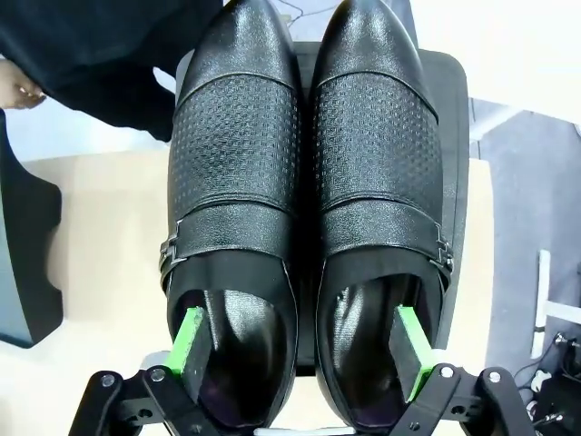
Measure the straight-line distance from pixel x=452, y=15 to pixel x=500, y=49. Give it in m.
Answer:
0.080m
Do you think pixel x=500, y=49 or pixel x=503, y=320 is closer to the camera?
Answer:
pixel x=500, y=49
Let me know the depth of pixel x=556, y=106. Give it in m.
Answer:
0.332m
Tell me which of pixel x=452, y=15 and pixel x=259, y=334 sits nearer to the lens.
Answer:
pixel x=259, y=334
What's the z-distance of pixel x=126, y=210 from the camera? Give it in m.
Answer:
0.323m
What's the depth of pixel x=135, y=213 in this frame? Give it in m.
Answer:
0.322m
